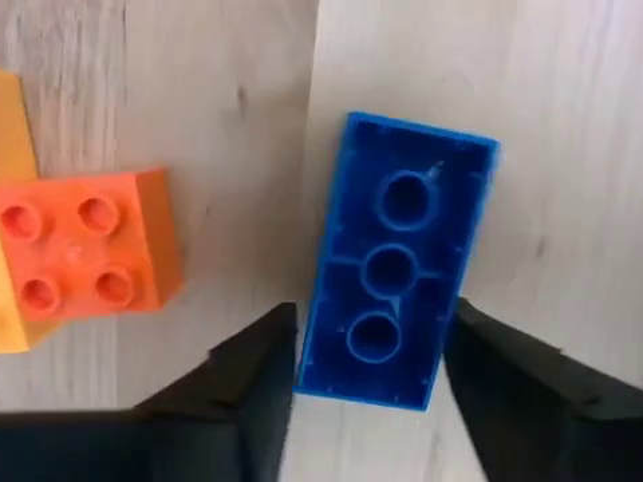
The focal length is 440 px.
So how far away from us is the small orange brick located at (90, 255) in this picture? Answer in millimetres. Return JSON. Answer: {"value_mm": 92}
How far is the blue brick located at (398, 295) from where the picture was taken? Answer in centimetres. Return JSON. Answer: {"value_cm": 8.9}
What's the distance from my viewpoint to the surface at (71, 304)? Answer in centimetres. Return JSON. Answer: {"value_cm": 9.5}
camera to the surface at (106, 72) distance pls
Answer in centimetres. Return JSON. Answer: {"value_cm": 10.2}
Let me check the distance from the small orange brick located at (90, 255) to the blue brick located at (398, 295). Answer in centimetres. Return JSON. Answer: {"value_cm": 6.5}
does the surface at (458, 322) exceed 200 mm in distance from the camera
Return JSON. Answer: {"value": false}
